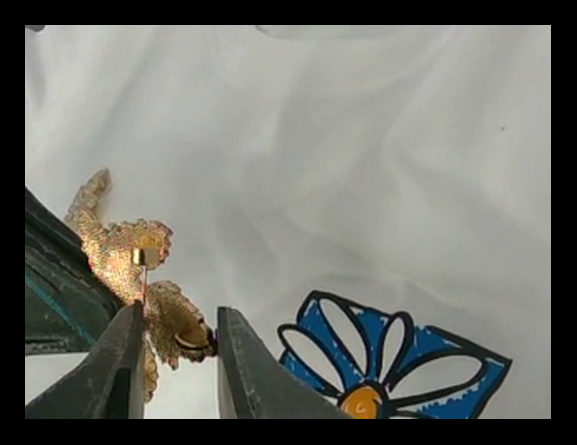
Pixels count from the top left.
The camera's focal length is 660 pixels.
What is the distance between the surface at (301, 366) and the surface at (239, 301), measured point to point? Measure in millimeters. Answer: 43mm
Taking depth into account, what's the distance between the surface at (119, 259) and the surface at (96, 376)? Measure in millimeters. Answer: 53mm
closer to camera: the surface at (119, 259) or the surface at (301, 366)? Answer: the surface at (119, 259)
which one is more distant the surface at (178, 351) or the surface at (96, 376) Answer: the surface at (178, 351)
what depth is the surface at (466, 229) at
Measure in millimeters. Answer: 214mm
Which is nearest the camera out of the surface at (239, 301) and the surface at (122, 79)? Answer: the surface at (239, 301)
